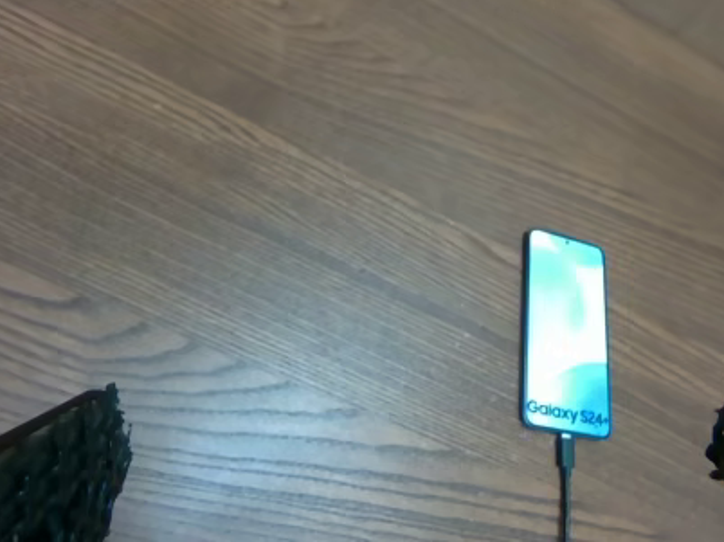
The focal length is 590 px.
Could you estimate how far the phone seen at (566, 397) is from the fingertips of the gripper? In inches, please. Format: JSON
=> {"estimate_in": 14.6}
